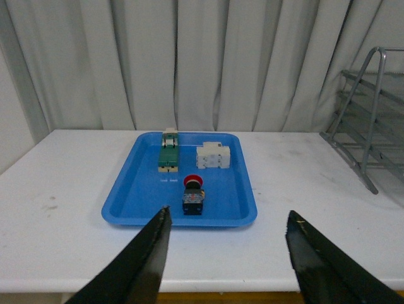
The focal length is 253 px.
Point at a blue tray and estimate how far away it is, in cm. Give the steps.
Pixel: (132, 209)
Edge pixels: (116, 178), (249, 180)
Apparent span = sqrt((249 - 116)**2 + (180 - 178)**2) = 133 px
True span ~ 26.8 cm
Distance from the camera = focal length * true span / apparent span = 253 * 26.8 / 133 = 51.0 cm
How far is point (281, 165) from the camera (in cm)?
61.2
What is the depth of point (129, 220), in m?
0.424
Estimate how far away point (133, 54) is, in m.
0.629
